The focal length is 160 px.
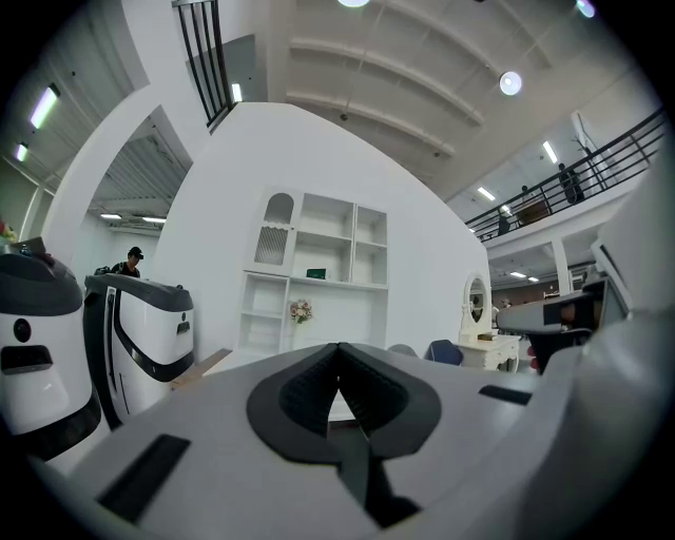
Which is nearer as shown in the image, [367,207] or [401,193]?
[367,207]

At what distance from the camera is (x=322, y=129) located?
160.5cm

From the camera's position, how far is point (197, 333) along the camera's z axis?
37.12 inches

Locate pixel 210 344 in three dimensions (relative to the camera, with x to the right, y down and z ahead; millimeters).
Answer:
(-960, 577, 955)

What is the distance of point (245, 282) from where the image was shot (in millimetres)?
900

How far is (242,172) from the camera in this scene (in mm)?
1256

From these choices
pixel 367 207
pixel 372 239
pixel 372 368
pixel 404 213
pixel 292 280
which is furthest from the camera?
pixel 404 213

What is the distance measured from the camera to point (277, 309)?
1124 millimetres

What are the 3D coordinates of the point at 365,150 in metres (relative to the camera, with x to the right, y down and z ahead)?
(0.351, -1.459, 1.682)

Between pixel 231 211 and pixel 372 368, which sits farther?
pixel 231 211

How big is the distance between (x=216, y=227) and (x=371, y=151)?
191.6 cm

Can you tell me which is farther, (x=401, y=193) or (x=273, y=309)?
(x=401, y=193)

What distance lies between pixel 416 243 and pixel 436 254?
29.9 cm

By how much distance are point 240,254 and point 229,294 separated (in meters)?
0.321

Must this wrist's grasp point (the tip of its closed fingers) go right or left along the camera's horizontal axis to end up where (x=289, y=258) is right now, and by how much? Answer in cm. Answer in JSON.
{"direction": "left", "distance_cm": 30.7}

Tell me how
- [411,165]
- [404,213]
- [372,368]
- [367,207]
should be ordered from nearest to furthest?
[372,368] → [367,207] → [404,213] → [411,165]

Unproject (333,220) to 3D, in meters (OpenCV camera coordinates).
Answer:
(-0.027, -0.424, 1.379)

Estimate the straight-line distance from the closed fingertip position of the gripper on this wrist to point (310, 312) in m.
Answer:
1.016

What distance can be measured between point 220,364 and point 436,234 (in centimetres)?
220.3

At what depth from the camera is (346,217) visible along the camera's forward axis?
1.354m

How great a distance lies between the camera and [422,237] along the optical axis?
62.75 inches

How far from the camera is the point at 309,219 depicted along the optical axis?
52.31 inches

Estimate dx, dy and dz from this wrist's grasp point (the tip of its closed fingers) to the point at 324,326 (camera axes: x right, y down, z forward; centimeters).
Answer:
(-10.6, 39.7, 108.3)

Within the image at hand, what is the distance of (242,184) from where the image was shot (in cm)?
123.4

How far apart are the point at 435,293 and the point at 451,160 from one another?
158.60 inches

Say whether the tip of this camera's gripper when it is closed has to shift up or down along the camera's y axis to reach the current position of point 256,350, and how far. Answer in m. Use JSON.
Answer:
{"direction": "down", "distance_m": 0.477}

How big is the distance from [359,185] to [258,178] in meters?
0.984
